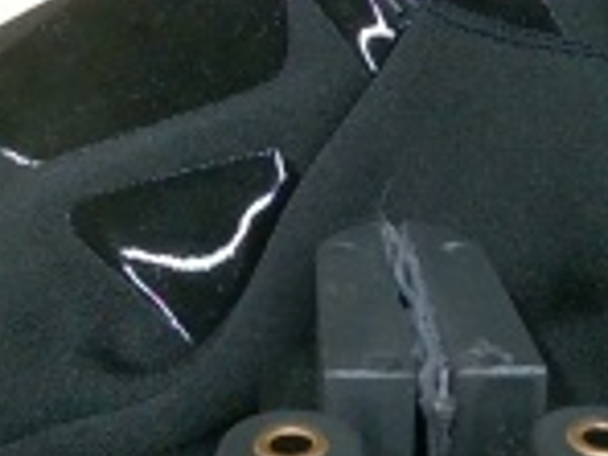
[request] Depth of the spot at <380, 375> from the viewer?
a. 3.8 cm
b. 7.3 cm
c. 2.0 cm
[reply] b
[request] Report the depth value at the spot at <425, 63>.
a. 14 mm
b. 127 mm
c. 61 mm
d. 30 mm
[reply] b
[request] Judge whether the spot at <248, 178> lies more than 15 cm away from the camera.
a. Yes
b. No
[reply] b
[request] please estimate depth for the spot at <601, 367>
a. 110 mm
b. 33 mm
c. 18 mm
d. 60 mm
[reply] a
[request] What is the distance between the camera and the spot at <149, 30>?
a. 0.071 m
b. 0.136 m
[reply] b
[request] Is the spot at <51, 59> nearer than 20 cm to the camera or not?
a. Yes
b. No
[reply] a
